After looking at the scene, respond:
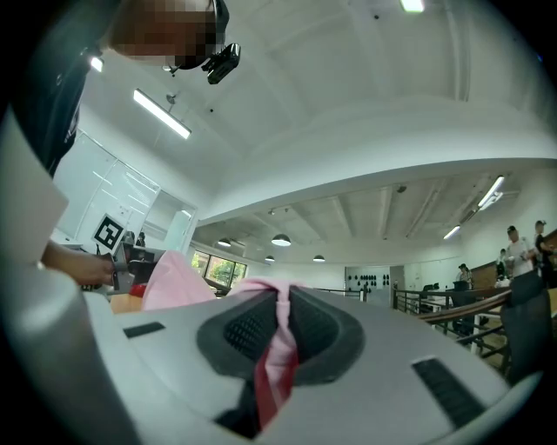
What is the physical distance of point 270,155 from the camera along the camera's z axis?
2349mm

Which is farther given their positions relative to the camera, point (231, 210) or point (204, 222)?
point (204, 222)

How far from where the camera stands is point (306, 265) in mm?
6557

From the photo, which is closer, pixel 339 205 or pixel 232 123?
pixel 232 123

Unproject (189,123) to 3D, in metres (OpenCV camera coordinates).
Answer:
(-2.116, -2.204, 2.142)

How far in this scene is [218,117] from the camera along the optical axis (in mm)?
2150

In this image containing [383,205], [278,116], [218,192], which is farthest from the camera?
[383,205]

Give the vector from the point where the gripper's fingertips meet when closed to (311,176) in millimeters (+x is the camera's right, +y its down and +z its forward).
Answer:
(336, -593, 1398)

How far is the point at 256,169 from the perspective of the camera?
94.25 inches

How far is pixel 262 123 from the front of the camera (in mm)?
2271

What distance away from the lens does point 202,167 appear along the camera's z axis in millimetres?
3067

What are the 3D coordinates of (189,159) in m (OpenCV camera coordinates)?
(-2.480, -1.643, 2.812)

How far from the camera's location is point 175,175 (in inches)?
99.72

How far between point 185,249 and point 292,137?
3.241 metres

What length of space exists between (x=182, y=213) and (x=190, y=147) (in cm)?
174.4

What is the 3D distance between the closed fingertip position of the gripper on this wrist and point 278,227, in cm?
606.6

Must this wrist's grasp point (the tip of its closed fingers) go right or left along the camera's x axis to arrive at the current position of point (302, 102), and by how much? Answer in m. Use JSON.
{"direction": "right", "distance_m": 0.332}

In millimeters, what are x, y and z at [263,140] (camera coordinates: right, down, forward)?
(-452, -1813, 2614)

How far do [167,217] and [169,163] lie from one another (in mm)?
1350

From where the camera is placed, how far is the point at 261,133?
2465mm

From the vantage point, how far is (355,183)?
48.78 inches

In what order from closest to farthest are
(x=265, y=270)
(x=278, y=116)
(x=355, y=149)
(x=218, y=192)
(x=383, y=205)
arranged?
1. (x=355, y=149)
2. (x=278, y=116)
3. (x=218, y=192)
4. (x=383, y=205)
5. (x=265, y=270)

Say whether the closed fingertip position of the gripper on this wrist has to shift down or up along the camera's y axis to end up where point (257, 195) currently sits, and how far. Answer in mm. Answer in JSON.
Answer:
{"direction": "up", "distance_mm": 446}

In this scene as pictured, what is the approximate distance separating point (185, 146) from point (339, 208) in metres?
5.030

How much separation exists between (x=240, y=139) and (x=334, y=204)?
342.9 centimetres

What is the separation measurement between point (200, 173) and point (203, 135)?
39.34 inches
